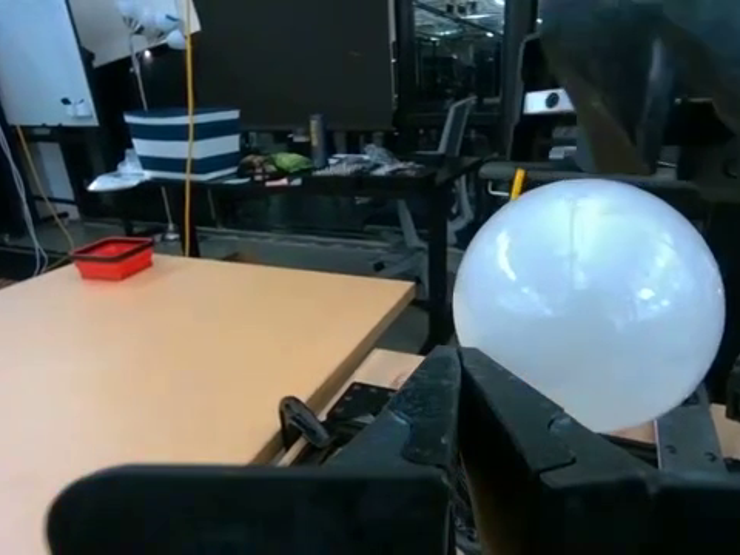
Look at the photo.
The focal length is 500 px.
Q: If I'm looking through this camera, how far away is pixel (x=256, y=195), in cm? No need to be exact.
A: 188 centimetres
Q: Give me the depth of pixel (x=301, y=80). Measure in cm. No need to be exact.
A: 326 centimetres
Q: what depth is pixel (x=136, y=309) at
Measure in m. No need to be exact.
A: 0.82 metres
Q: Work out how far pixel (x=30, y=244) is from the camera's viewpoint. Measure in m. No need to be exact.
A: 3.68 metres
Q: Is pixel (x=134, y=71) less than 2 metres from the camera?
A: No
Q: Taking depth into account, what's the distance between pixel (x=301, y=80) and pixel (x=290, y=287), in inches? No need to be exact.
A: 108 inches
